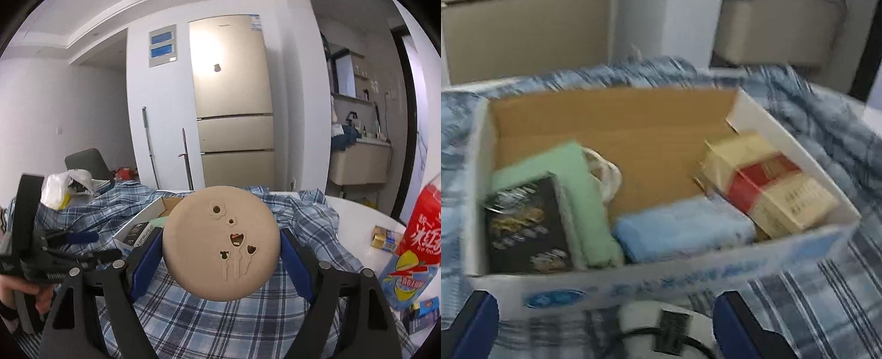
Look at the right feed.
> Camera-wise, the white cardboard box @ (x=666, y=280) or the red-and-cream carton @ (x=772, y=185), which is closer?
The white cardboard box
> am i right that the spot at (x=803, y=309) is further from camera than the black packet @ (x=529, y=227)
True or false?
True
> What's the camera's distance to the blue folded cloth @ (x=683, y=230)? Roughly is fine.
202 millimeters
> what's the real distance the red-and-cream carton @ (x=772, y=185) to the blue folded cloth @ (x=683, y=230)
Roughly is fine.
68 millimeters
> Camera distance of the spot at (x=555, y=339)? Roughly is fine.
165 millimeters
> From where this photo was taken, how far away is the spot at (x=842, y=185)? Roughly is fine.
318 millimeters
> Judging from the image, how far is the spot at (x=803, y=309) from the white cardboard box @ (x=666, y=280)? Roughly is fine.
97 millimeters
> Depth reading at the spot at (x=772, y=271)? Roughly is fine.
219 millimeters
